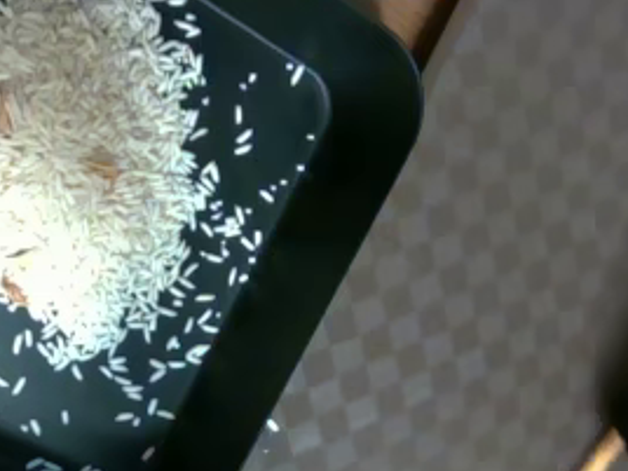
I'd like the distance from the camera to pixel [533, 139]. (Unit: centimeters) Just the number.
32
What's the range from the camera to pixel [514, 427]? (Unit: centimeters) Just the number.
34
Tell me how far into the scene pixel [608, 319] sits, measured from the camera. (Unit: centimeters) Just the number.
35
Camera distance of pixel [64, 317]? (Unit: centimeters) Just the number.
24
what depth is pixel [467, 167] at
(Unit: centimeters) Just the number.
31
